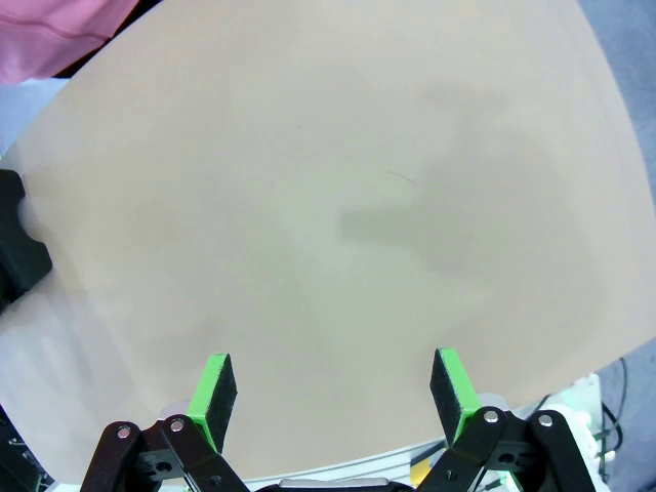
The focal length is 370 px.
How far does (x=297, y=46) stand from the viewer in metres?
0.321

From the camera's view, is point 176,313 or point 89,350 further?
point 89,350

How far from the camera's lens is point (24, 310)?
0.465 meters

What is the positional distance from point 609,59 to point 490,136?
1255mm

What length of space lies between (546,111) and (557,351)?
0.827 feet

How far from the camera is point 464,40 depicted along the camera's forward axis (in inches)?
11.59

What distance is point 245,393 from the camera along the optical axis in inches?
16.42

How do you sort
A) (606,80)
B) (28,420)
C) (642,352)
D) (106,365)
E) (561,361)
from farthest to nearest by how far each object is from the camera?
(642,352), (28,420), (106,365), (561,361), (606,80)

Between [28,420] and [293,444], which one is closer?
[293,444]

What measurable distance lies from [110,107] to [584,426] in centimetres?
81.2

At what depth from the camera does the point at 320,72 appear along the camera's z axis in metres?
0.324

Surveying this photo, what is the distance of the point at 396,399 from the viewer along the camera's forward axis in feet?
1.272

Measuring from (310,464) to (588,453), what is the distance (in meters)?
0.404

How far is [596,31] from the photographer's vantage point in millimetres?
934

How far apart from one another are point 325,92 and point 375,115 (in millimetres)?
52

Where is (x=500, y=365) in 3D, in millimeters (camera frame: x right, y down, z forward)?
(186, 120, 360)

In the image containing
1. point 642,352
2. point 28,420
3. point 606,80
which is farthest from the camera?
point 642,352

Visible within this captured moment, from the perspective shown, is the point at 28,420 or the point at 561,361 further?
the point at 28,420

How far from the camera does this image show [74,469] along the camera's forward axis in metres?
0.551

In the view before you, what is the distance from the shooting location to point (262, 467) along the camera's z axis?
1.456ft

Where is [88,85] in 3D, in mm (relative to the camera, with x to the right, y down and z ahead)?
(-299, -211, 363)

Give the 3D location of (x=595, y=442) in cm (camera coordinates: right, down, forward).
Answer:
(41.9, 29.5, 42.0)

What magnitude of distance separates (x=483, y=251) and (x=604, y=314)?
0.170 metres
